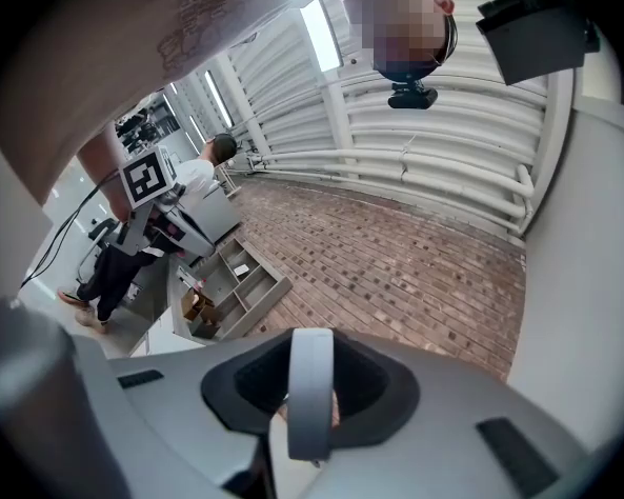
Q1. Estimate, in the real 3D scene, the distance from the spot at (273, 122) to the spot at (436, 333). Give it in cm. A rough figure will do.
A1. 345

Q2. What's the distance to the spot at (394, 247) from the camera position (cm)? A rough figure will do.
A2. 109

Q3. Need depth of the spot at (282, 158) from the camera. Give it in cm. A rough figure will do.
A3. 218

